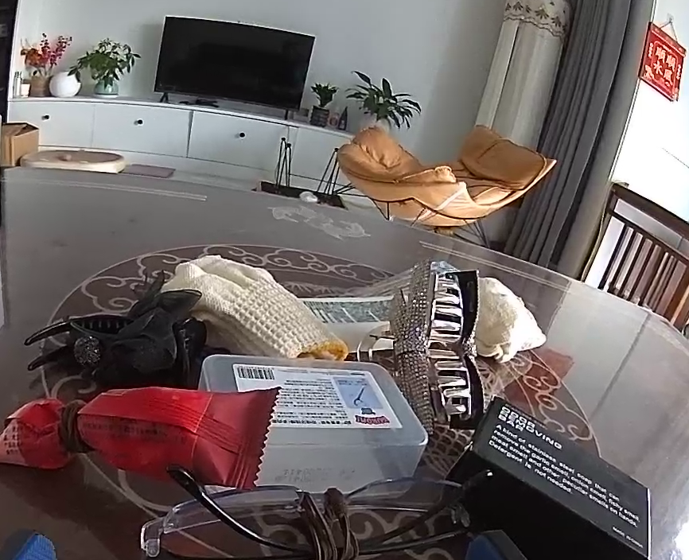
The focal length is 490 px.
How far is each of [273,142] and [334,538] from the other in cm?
273.9

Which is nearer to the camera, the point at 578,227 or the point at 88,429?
the point at 88,429

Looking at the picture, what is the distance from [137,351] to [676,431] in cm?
44.3

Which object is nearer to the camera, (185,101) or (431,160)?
(185,101)

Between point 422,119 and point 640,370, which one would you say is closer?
point 640,370

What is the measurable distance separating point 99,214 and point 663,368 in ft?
2.11

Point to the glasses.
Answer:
[309, 526]

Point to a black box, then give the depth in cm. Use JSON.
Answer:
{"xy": [563, 495], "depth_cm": 18.0}

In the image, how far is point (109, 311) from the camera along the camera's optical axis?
0.894ft

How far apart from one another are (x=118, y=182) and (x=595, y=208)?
7.970ft

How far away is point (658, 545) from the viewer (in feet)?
0.71

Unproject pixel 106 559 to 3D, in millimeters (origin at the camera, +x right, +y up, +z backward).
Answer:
(-78, -91, -129)

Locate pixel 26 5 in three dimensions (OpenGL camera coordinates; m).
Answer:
(-1.772, 1.859, -2.221)

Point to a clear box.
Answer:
[332, 423]

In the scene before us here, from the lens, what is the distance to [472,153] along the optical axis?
92.92 inches

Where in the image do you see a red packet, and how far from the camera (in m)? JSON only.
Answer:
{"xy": [142, 435], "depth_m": 0.137}

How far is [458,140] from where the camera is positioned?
3.05 meters

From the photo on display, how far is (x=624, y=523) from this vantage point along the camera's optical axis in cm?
17.3

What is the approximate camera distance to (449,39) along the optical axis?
9.205 feet

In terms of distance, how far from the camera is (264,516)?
0.554ft

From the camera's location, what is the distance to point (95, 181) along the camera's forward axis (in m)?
0.52
